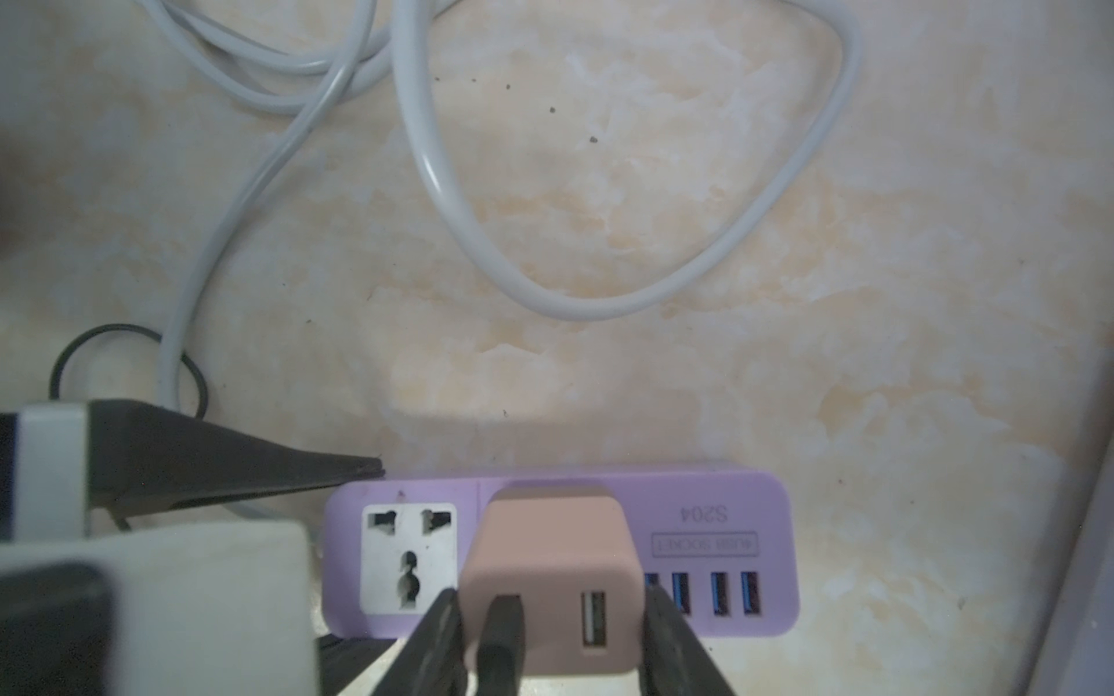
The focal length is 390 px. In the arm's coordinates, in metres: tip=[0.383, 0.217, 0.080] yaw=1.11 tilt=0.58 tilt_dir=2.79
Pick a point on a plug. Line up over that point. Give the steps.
Plug: pixel (551, 552)
Going straight down, the gripper lands at: (554, 587)
Error right in the image ≈ 0.000 m
Error up in the image ≈ 0.011 m
Image right, in the arm's axes = (cos(yaw), sin(yaw)) = (cos(1.11), sin(1.11)) = (0.445, 0.896)
Image up, in the arm's axes = (-sin(yaw), cos(yaw)) = (-0.896, 0.445)
Move = error right × image right + error up × image up = 0.000 × (0.445, 0.896) + 0.011 × (-0.896, 0.445) = (-0.010, 0.005) m
Goal = tip + move = (0.383, 0.217) + (-0.010, 0.005) = (0.373, 0.222) m
Length of the move = √((-0.010)² + 0.005²) = 0.011 m
Lined up before moving (within 0.02 m)? 0.011 < 0.02, so yes
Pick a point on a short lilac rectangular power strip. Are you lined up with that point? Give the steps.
Short lilac rectangular power strip: pixel (709, 520)
Going straight down, the gripper lands at: (554, 587)
Error right in the image ≈ 0.047 m
Error up in the image ≈ 0.009 m
Image right, in the arm's axes = (cos(yaw), sin(yaw)) = (cos(1.11), sin(1.11)) = (0.445, 0.896)
Image up, in the arm's axes = (-sin(yaw), cos(yaw)) = (-0.896, 0.445)
Move = error right × image right + error up × image up = 0.047 × (0.445, 0.896) + 0.009 × (-0.896, 0.445) = (0.013, 0.046) m
Goal = tip + move = (0.383, 0.217) + (0.013, 0.046) = (0.396, 0.263) m
Length of the move = √(0.013² + 0.046²) = 0.048 m
Lined up (within 0.02 m)? 0.048 ≥ 0.02, so no
